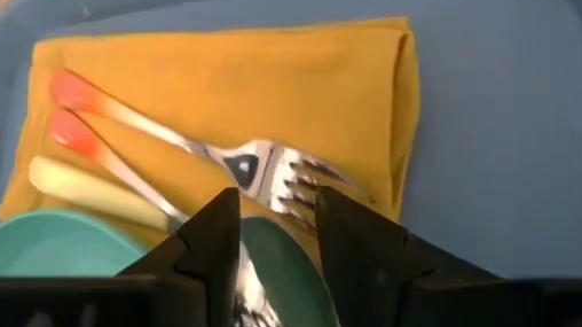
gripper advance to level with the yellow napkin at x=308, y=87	4 centimetres
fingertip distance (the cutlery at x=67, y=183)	13 centimetres
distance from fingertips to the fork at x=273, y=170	3 centimetres
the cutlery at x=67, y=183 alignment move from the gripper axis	10 centimetres to the left, 4 centimetres down
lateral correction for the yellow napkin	right
